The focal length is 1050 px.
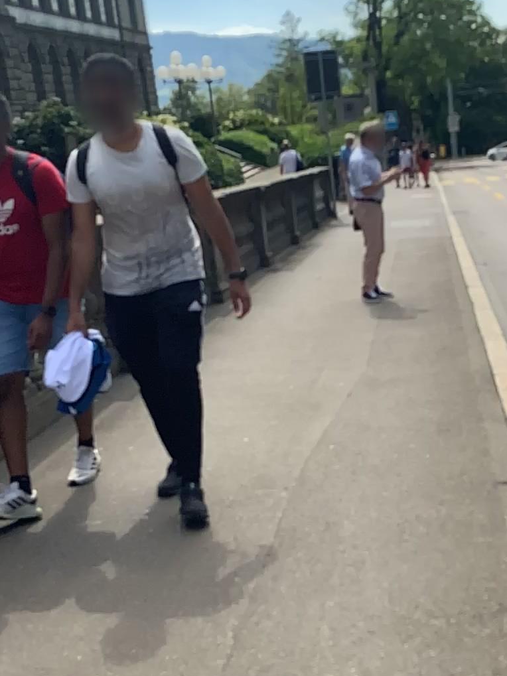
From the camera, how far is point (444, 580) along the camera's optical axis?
11.3 ft

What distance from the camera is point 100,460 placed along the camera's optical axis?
5052 mm

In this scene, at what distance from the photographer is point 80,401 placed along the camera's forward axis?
4287 millimetres

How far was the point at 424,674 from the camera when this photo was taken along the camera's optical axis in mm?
2861

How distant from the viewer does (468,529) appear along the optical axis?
3841 mm

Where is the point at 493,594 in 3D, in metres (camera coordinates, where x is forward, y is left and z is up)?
(3.30, -0.77, -0.82)

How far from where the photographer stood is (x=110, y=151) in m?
4.26

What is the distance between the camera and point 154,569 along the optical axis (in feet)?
12.4

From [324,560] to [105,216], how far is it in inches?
64.9

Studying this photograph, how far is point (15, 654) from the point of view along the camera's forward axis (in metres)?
3.22

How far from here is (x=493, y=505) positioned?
406cm

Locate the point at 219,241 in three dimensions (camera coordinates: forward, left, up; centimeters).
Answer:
(431, 13, 39)

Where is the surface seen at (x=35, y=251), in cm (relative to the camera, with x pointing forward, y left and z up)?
(444, 90, 36)
